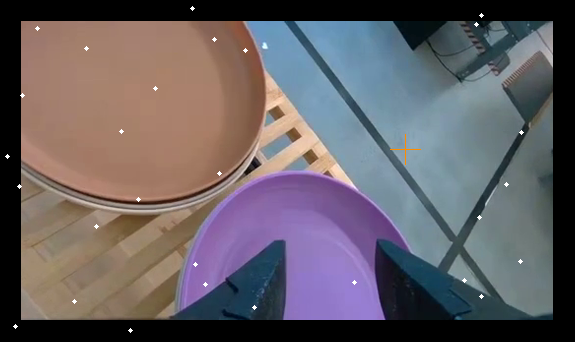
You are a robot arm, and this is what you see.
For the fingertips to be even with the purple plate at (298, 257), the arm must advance 111 mm.
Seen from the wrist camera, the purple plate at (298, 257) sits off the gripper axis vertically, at 68 mm down.
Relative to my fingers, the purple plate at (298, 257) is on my left.
